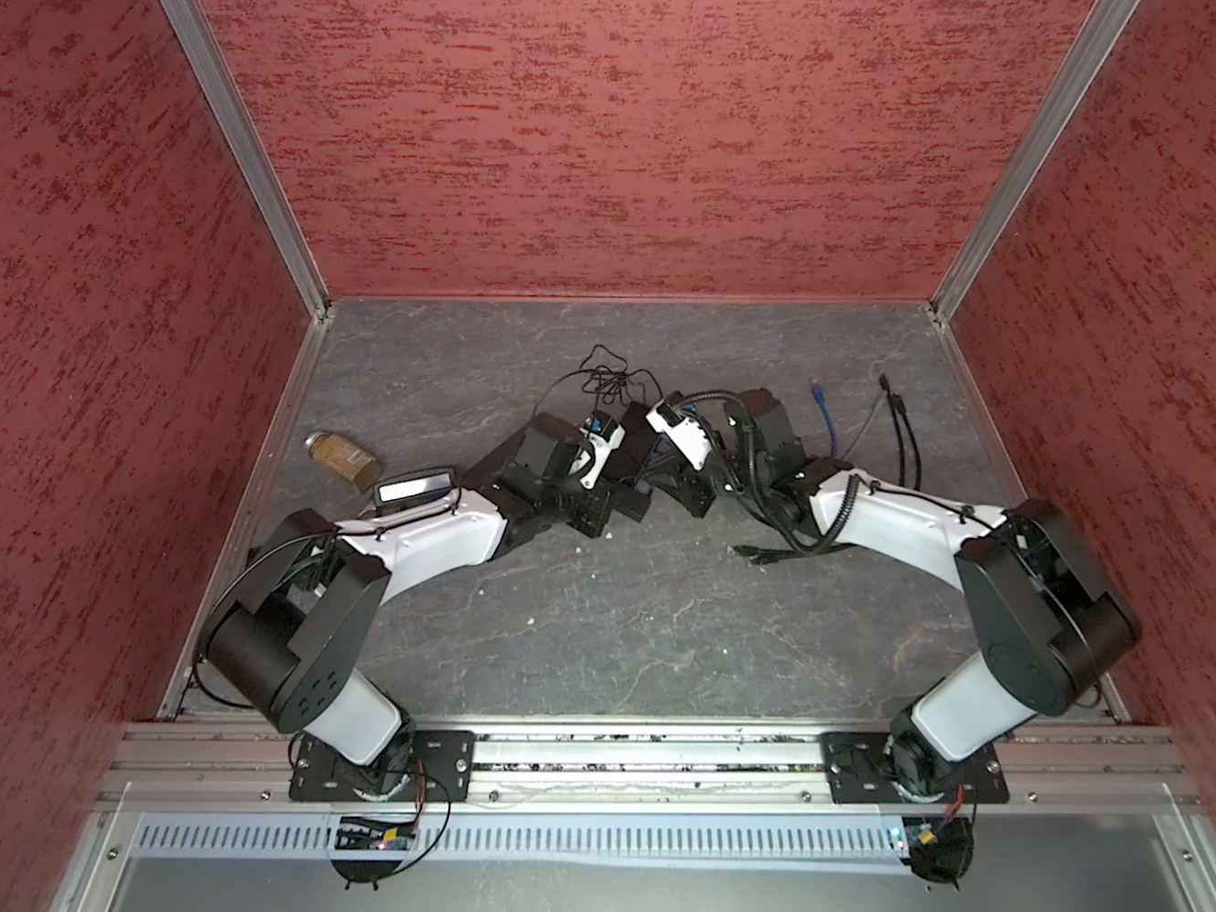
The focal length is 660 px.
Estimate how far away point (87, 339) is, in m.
0.714
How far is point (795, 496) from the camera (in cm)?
67.2
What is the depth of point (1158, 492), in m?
0.801
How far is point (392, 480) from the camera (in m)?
0.962
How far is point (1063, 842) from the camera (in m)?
0.722
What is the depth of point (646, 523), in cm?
95.7
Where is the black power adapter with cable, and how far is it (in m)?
(606, 370), 1.131 m
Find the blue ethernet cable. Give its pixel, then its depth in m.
(815, 386), 1.114 m
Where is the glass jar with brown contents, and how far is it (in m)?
(336, 456), 0.964 m
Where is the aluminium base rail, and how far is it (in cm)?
(519, 771), 76.5 cm
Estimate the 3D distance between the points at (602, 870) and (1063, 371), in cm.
90.0
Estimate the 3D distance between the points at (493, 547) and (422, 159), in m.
0.669
